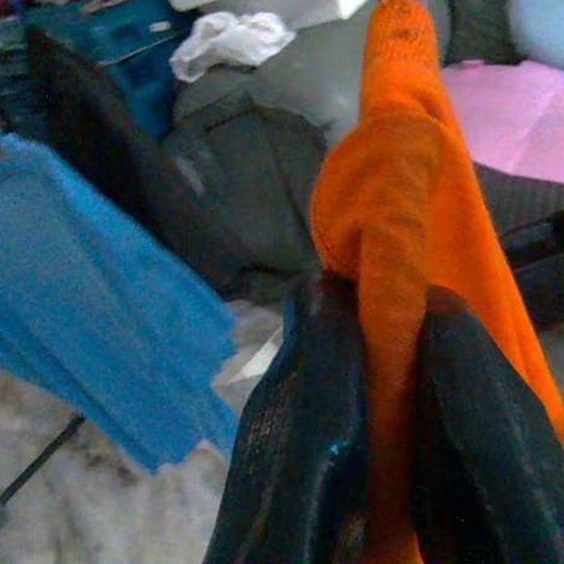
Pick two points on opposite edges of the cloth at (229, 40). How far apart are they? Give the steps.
True size ≈ 22.6 cm
Endpoints: (172, 55), (286, 27)
Size in the image = √((286 - 172)² + (55 - 27)²) = 117 px
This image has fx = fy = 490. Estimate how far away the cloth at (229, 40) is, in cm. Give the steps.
Depth = focal length · true size / size in the image = 490 · 22.6 / 117 = 94.6 cm
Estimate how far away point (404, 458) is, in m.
0.068
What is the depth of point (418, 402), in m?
0.068
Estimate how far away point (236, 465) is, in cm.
5.9
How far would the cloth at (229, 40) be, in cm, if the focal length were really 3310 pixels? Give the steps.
Depth = focal length · true size / size in the image = 3310 · 22.6 / 117 = 639.4 cm
